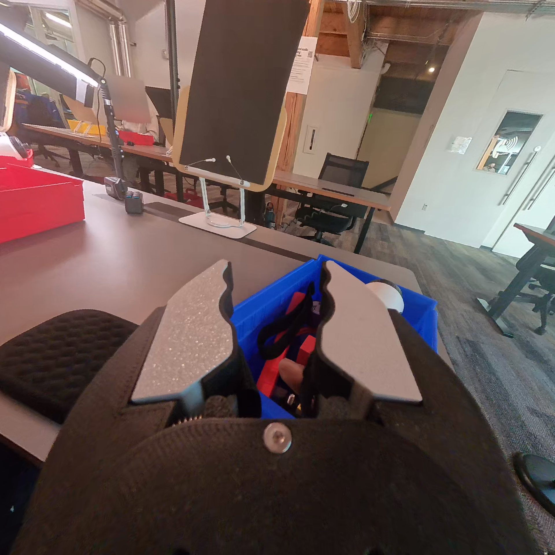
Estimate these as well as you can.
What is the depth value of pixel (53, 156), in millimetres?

about 3868 mm

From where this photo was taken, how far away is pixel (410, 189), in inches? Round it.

about 164 in

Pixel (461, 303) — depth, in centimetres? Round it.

about 221 cm

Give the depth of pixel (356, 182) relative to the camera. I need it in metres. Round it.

about 2.38 m

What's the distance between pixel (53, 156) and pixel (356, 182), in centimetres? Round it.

about 488 cm

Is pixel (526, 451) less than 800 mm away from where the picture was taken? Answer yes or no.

no

